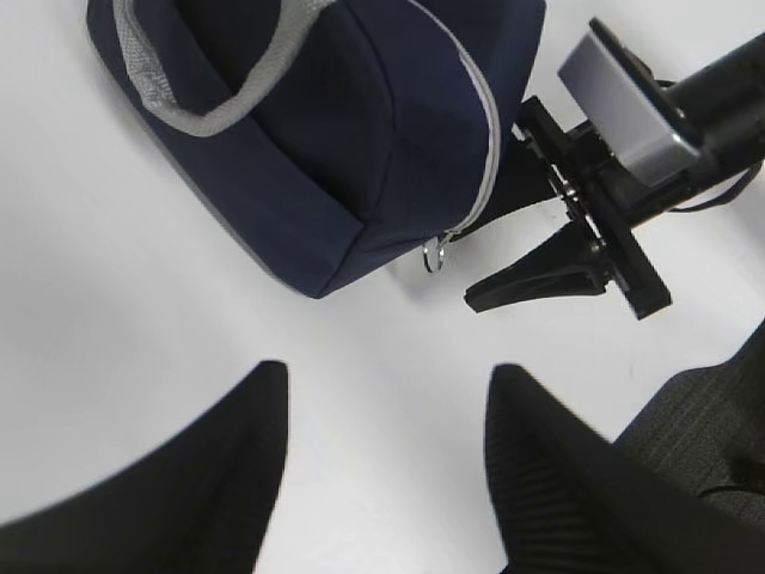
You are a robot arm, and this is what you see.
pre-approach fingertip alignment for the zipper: 34 mm to the right, 61 mm up
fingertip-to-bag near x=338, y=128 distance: 161 mm
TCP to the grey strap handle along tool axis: 140 mm
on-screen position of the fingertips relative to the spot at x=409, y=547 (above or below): above
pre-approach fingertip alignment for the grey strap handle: 41 mm to the left, 76 mm up
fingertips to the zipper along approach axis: 143 mm
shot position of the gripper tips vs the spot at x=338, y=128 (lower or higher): lower
